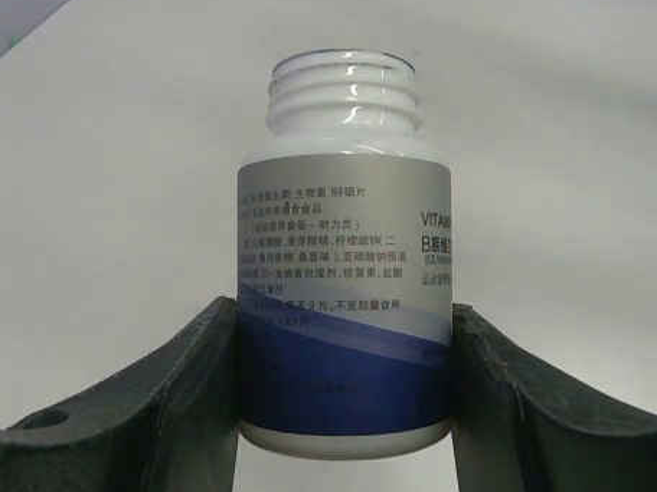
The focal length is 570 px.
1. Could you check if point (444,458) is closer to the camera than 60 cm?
Yes
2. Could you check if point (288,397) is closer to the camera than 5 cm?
No
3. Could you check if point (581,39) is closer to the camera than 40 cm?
No
